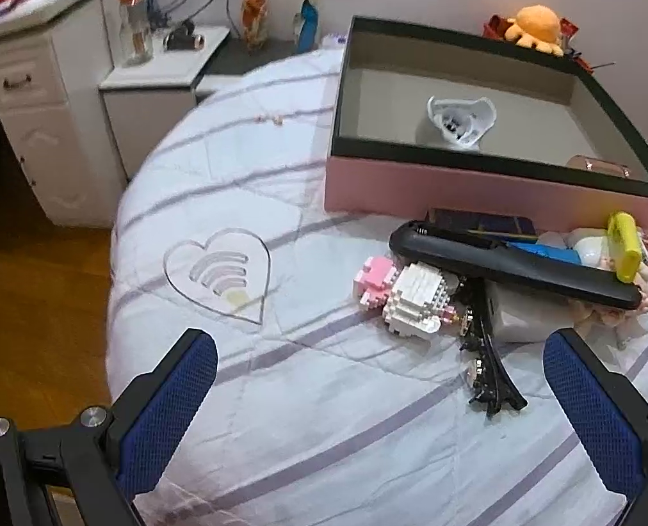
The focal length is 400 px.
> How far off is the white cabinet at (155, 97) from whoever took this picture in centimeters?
91.9
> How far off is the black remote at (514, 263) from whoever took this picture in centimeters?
19.0
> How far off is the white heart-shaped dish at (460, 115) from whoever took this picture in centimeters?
27.1
